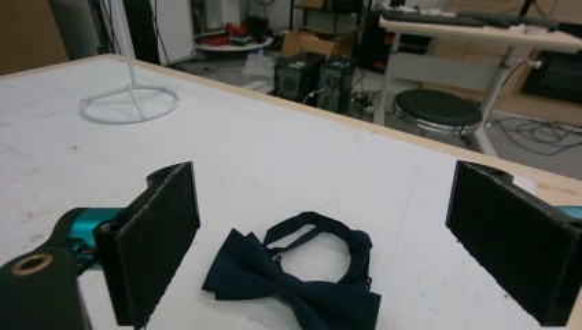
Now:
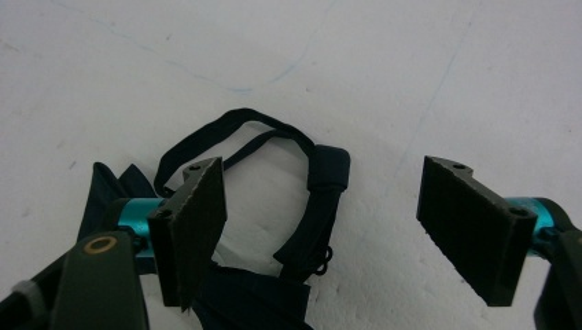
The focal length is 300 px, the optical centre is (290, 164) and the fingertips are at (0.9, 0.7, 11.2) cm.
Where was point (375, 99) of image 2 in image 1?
[374, 217]
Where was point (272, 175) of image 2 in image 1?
[325, 251]
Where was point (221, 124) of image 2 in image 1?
[296, 220]
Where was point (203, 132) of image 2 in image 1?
[288, 222]
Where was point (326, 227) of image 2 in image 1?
[365, 264]
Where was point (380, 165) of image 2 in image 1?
[385, 246]
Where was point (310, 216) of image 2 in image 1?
[353, 262]
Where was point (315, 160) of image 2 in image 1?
[352, 235]
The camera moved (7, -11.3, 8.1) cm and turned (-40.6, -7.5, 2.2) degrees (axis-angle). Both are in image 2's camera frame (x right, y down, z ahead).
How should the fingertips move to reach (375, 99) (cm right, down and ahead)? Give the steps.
Same point in image 1: (374, 217)
Lens distortion: small
With the camera's turn undone = (374, 217) rotated by (40.6, 7.5, -2.2) degrees = (434, -22)
Disparity in y = -22 - 99 = -121 px
Pixels from centre = -22 - 164 = -186 px
Depth = (focal length * move down - pixels from centre * move ahead) / disparity = (300 * (-11.3) - (-186) * 8.1) / (-121) = (-3390 - (-1506.6)) / (-121) = -1883.4 / (-121) = 15.6 cm
Right of the camera = (x - centre x) * depth / focal length = (375 - 290) * 15.6 / 300 = 4.4 cm
Down from the camera = (y - centre y) * depth / focal length = (99 - 164) * 15.6 / 300 = -3.4 cm
From the fingertips = (right, down, depth) - fingertips = (4.4, -3.4, 15.6) - (0.9, 0.7, 11.2) = (3.5, -4.1, 4.4) cm
Would the fingertips close on that exact spot? no
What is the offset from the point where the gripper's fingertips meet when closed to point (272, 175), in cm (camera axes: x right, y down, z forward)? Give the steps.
Same point in image 1: (325, 251)
Lens distortion: small
With the camera's turn undone = (325, 251) rotated by (40.6, 7.5, -2.2) degrees = (370, 24)
Disparity in y = 24 - 175 = -151 px
Pixels from centre = 24 - 164 = -140 px
Depth = (focal length * move down - pixels from centre * move ahead) / disparity = (300 * (-11.3) - (-140) * 8.1) / (-151) = (-3390 - (-1134)) / (-151) = -2256 / (-151) = 14.9 cm
Right of the camera = (x - centre x) * depth / focal length = (272 - 290) * 14.9 / 300 = -0.9 cm
Down from the camera = (y - centre y) * depth / focal length = (175 - 164) * 14.9 / 300 = 0.5 cm
From the fingertips = (right, down, depth) - fingertips = (-0.9, 0.5, 14.9) - (0.9, 0.7, 11.2) = (-1.8, -0.2, 3.7) cm
Would the fingertips close on that exact spot? no
